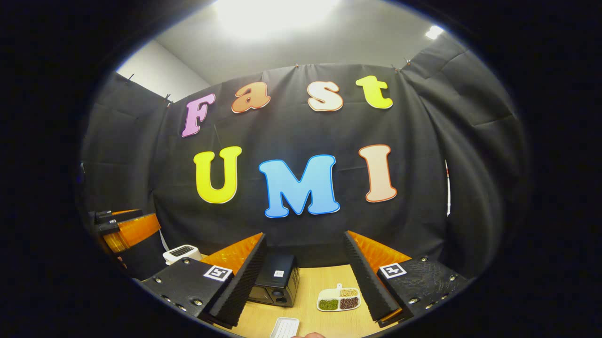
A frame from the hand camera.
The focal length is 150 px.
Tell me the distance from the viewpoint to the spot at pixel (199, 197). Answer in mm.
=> 662 millimeters.
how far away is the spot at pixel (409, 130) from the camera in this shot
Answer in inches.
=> 24.8 inches.
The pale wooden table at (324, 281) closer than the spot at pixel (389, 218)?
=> Yep.
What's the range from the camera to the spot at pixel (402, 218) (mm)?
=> 587 millimeters.
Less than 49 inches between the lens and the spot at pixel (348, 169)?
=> Yep.
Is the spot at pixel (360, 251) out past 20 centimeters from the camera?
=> Nope.
